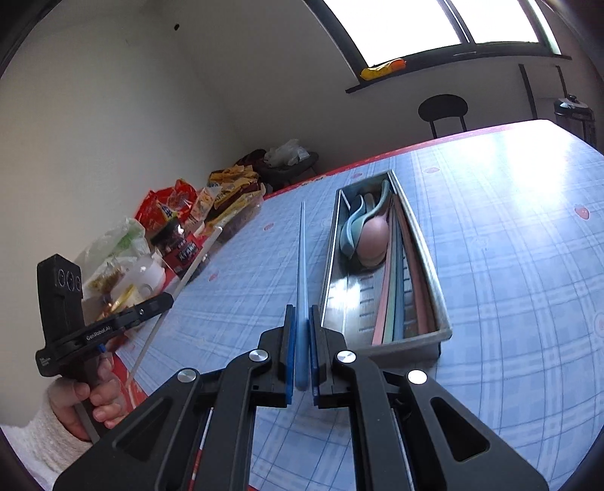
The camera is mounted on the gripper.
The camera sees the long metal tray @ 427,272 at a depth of 15cm.
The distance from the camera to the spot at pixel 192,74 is 109cm.
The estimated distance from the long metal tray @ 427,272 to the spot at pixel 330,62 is 126cm.
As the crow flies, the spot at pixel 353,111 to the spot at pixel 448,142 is 83cm.
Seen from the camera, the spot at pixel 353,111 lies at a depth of 105cm.
